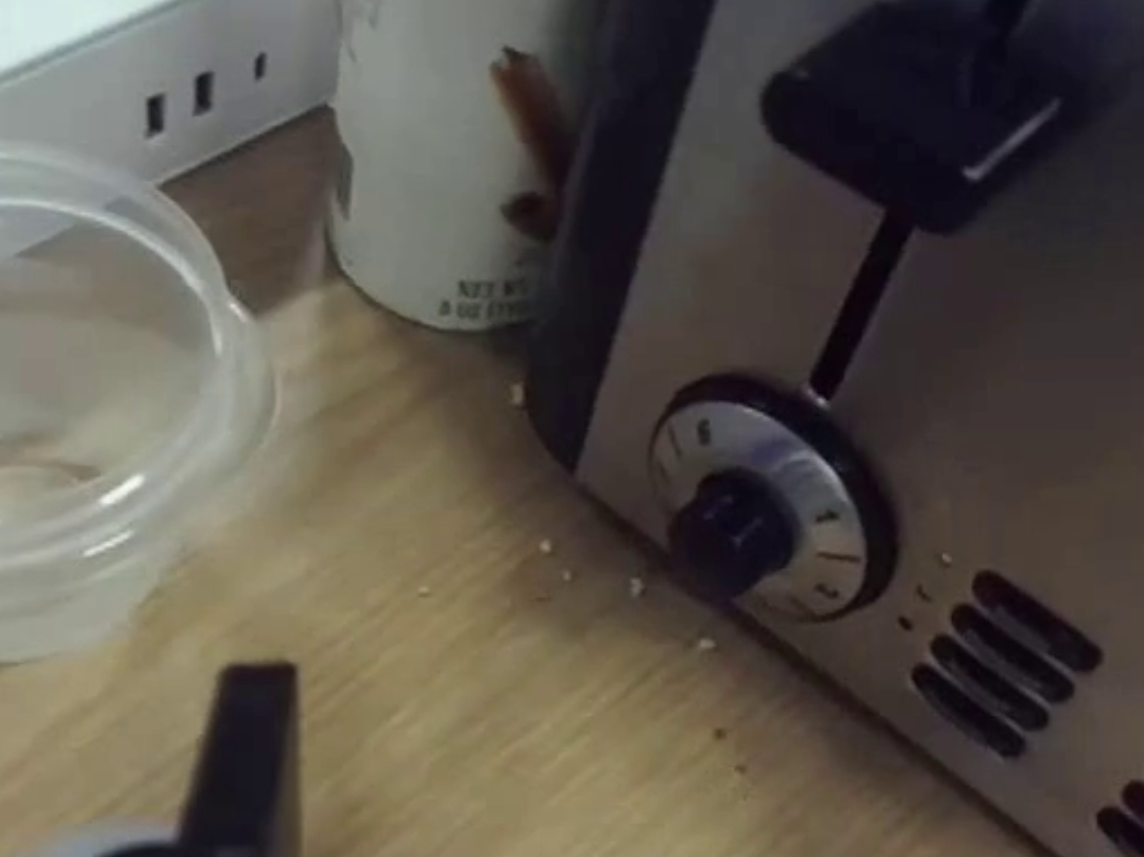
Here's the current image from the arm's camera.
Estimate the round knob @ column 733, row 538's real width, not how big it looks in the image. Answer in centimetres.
2.1 cm

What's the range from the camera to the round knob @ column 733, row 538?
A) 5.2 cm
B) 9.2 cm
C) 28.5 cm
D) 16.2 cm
C) 28.5 cm

